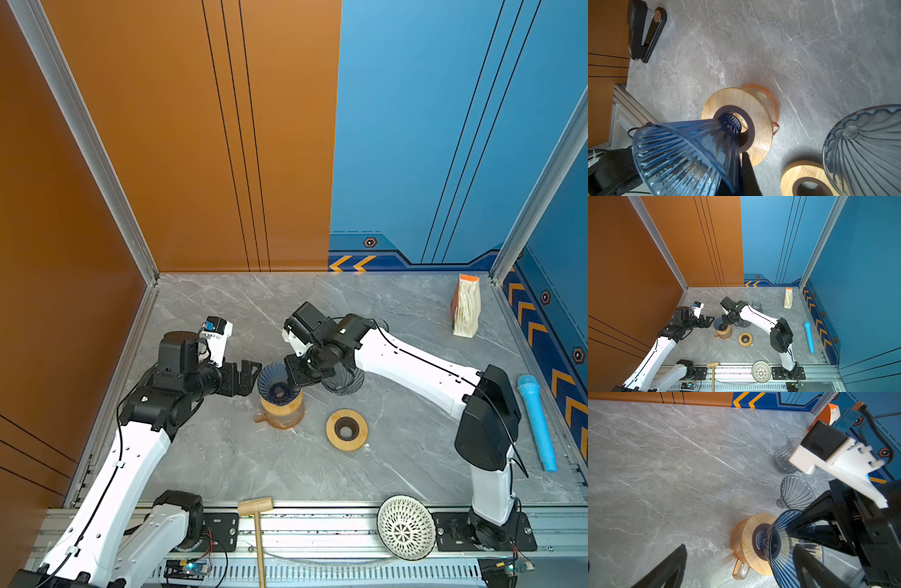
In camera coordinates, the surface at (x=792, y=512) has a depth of 6.9 inches.
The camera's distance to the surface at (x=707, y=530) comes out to 10.9 inches.
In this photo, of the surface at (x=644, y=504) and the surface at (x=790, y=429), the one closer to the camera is the surface at (x=644, y=504).
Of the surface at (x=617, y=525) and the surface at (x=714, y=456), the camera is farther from the surface at (x=714, y=456).
